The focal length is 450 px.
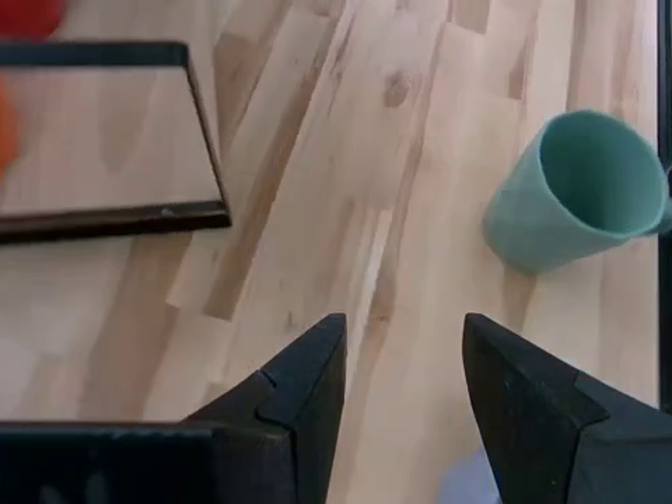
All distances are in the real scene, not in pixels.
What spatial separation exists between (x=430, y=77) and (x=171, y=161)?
235 millimetres

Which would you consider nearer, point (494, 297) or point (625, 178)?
point (625, 178)

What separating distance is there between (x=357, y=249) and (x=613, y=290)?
0.210 metres

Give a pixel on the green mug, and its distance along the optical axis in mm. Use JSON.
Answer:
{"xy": [577, 189], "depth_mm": 328}

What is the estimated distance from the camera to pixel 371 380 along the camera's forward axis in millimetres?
304

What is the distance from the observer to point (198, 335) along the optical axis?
0.302 meters

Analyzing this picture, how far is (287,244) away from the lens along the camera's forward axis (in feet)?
1.082

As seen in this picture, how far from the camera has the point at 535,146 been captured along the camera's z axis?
26.7 cm

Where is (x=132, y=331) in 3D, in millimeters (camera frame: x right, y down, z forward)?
(-129, 50, 298)

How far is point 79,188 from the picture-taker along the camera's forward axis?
279mm

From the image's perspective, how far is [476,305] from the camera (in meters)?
0.330

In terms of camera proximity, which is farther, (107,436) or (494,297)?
(494,297)

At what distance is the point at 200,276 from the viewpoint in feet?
1.033

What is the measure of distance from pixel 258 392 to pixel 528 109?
0.408 m

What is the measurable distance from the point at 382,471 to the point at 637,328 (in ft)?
0.751

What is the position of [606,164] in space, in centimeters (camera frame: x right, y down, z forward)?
(18.8, -6.1, 30.0)

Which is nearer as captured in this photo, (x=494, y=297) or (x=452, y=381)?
(x=452, y=381)

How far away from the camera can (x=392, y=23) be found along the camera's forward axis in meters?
0.412
